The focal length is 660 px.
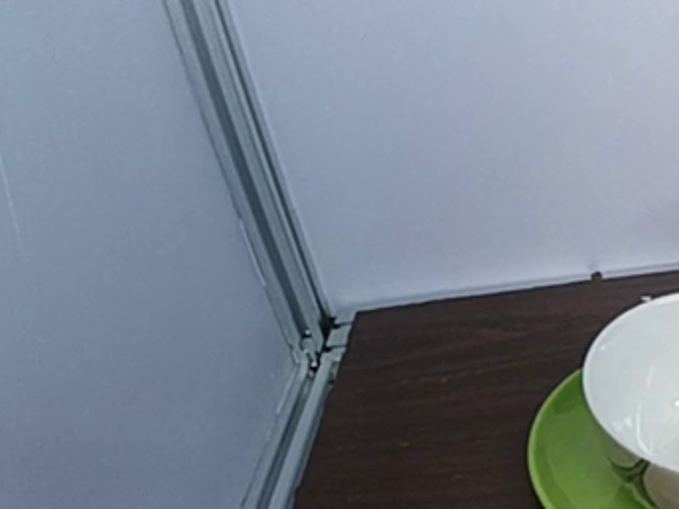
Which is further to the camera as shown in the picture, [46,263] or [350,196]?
[350,196]

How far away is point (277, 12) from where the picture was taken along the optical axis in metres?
0.439

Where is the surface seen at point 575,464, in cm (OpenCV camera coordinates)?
(10.7, 9.5, 27.7)

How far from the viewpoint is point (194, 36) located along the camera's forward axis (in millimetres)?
430

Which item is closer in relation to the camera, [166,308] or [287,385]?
[166,308]

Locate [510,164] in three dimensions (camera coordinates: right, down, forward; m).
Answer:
(0.117, -0.064, 0.449)

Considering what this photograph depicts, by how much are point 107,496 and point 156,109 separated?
0.226 meters

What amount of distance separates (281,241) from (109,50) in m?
0.199

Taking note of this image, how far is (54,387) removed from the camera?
0.884ft

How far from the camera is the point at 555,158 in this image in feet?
1.441

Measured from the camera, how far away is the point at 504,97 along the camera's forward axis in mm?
429

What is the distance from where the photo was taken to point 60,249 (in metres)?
0.292

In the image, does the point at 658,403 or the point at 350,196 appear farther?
the point at 350,196

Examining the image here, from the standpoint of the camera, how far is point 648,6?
1.241 feet

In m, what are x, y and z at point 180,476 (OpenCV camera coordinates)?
(-0.089, 0.118, 0.340)

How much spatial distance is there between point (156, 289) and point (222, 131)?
14.2cm

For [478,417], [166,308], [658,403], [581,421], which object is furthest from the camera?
[166,308]

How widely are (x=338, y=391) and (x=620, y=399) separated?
0.632 ft

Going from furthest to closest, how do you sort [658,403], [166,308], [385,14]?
[385,14] > [166,308] > [658,403]

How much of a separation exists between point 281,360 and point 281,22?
0.244 m

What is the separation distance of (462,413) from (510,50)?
0.236 meters

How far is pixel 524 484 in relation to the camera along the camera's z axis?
0.291m

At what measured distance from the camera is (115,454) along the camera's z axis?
295 millimetres
